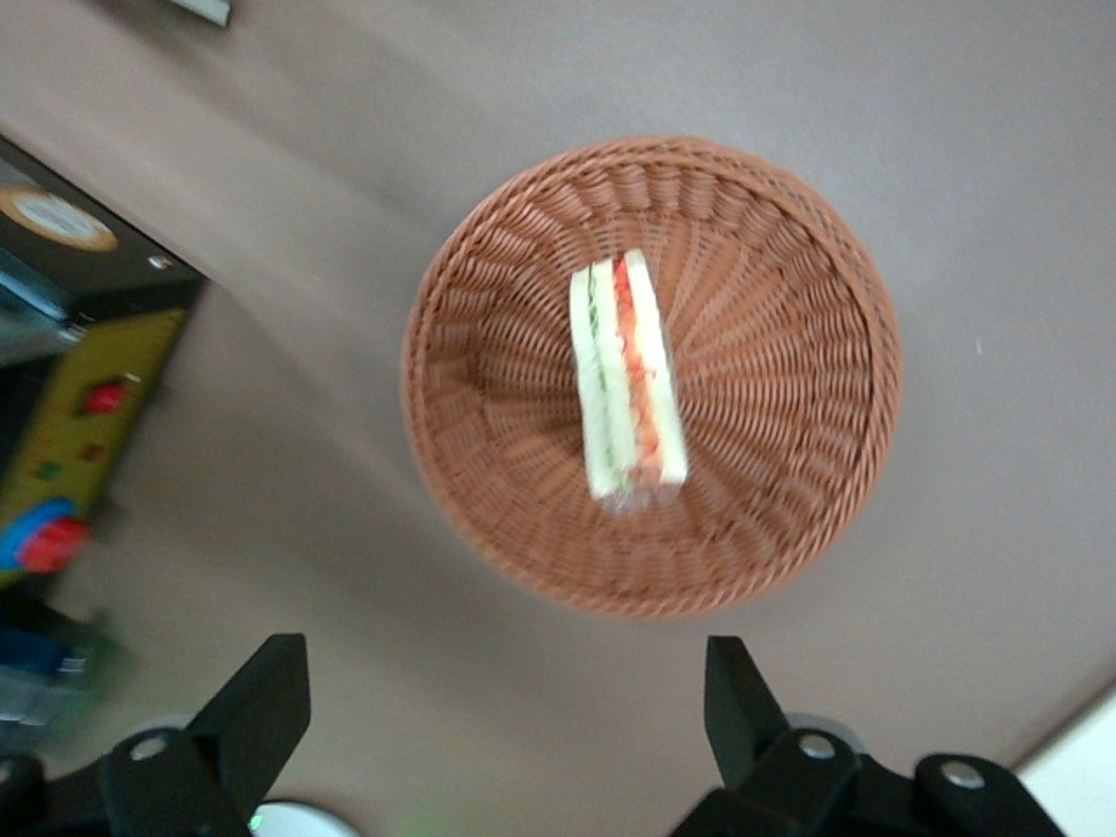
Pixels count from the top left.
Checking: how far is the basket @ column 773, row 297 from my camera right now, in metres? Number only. 0.418
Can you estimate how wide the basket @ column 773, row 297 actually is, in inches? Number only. 11.4
